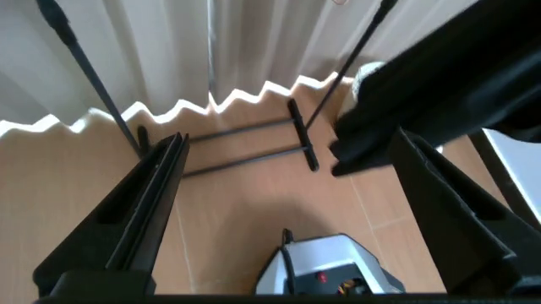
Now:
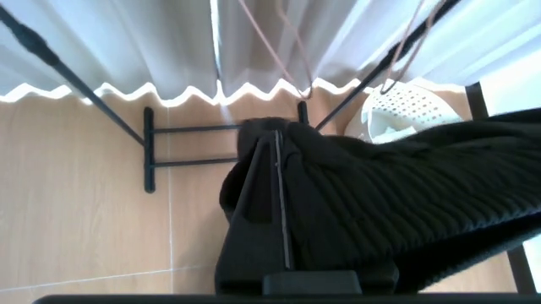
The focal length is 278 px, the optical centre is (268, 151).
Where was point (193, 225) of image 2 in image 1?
[208, 235]
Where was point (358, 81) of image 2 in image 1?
[336, 73]
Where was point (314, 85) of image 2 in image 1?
[298, 83]
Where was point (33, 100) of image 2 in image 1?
[16, 136]
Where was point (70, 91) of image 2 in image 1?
[57, 121]
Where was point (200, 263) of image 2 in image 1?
[222, 274]
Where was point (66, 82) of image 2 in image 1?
[54, 110]
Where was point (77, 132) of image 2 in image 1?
[67, 162]
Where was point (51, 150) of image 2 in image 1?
[40, 185]
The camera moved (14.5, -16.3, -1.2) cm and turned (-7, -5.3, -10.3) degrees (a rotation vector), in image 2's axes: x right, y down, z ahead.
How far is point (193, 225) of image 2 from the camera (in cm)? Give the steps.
Same point in image 1: (208, 235)
Lens distortion: small
Corrected for the turn = (208, 235) rotated by (7, 5.3, 10.3) degrees = (225, 189)
Disparity in y = 189 − 225 = -36 px
Pixels from centre = 189 − 151 = 38 px
Depth = (focal length × move down − pixels from centre × move ahead) ÷ disparity = (278 × (-16.3) − 38 × (-1.2)) ÷ (-36) = (-4531.4 − (-45.6)) ÷ (-36) = -4485.8 ÷ (-36) = 124.6 cm
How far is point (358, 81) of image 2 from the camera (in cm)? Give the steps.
Same point in image 1: (336, 73)
Lens distortion: small
Corrected for the turn = (336, 73) rotated by (7, 5.3, 10.3) degrees = (384, 49)
Disparity in y = 49 − 81 = -32 px
Pixels from centre = 49 − 151 = -102 px
Depth = (focal length × move down − pixels from centre × move ahead) ÷ disparity = (278 × (-16.3) − (-102) × (-1.2)) ÷ (-32) = (-4531.4 − 122.4) ÷ (-32) = -4653.8 ÷ (-32) = 145.4 cm
